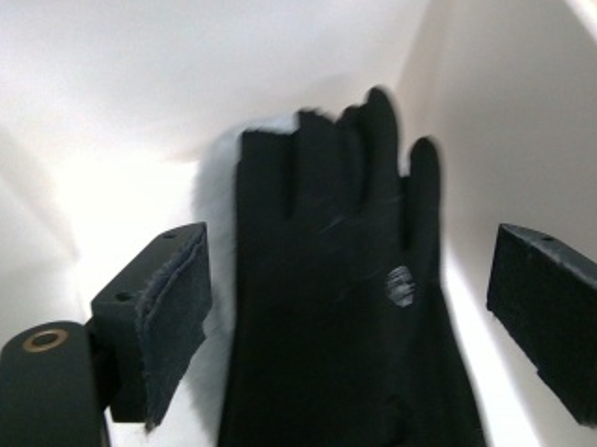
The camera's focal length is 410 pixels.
Along the camera's viewing axis, the black glove at pixel <340, 308> is 182mm out.
The z-distance from the camera to the spot at pixel <586, 121> is 136mm.
In the real scene, the spot at pixel <101, 64> and the black glove at pixel <340, 308> are separated by 150mm, point to point.
The estimated distance from the spot at pixel <342, 380> to the spot at pixel <586, 405> is 110mm.
The image puts the spot at pixel <517, 131> at a depth of 169mm.
The spot at pixel <513, 280> sits 89mm from the camera.
Looking at the spot at pixel <342, 380> and the spot at pixel <252, 151>, what sits nearer the lens is the spot at pixel <342, 380>.
